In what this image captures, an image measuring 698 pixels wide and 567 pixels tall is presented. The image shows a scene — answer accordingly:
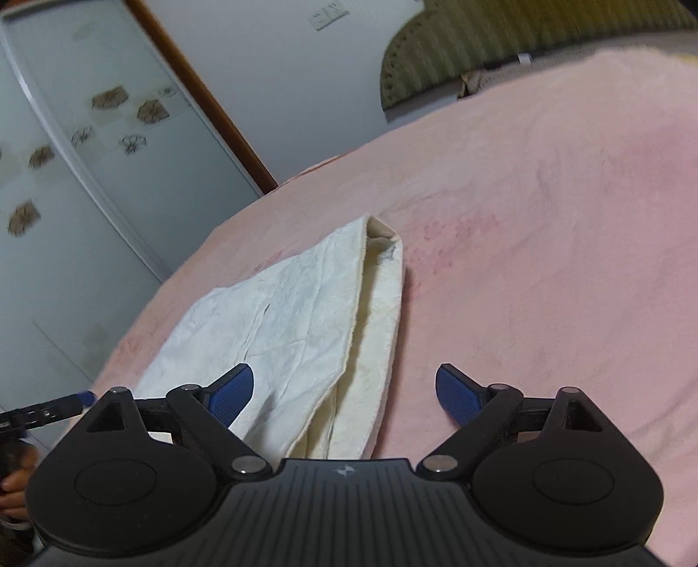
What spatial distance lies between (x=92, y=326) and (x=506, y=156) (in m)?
1.129

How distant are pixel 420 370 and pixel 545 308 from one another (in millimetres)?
79

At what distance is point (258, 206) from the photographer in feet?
2.540

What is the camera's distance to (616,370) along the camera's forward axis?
0.352 ft

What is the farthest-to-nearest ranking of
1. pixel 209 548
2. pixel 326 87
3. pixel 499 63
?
1. pixel 326 87
2. pixel 499 63
3. pixel 209 548

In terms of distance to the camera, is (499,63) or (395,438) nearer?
(395,438)

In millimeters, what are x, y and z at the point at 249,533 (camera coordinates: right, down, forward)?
(-15, 37, 39)

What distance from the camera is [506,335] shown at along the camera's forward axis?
6.31 inches

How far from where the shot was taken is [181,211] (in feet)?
4.052

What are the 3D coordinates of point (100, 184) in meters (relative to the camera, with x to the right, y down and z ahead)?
(-0.920, -0.407, 0.911)

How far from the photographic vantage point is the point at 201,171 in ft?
4.512

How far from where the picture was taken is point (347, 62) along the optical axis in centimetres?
119.4

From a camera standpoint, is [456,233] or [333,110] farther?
[333,110]

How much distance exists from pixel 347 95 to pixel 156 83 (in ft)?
3.229

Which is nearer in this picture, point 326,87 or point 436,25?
point 436,25

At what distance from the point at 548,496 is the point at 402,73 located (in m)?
1.479

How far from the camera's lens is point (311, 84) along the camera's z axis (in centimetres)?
130.5

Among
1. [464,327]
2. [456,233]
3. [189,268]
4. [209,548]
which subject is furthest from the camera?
[189,268]

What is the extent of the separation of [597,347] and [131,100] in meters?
1.710

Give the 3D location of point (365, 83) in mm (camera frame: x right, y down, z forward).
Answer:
(80, -937, 1245)

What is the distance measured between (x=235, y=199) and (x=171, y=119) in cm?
54.2

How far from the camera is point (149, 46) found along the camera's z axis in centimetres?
114.0

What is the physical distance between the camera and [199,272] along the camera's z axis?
2.075 ft
